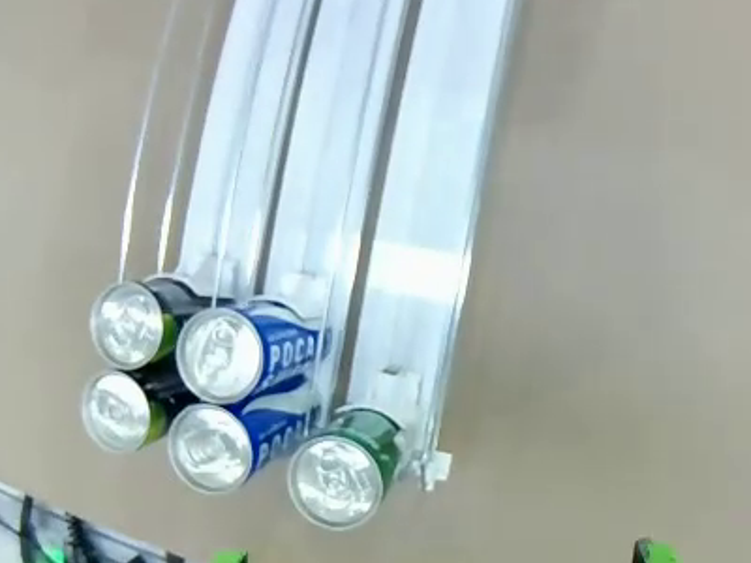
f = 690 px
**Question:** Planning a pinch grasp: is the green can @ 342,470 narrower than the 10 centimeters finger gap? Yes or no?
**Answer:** yes

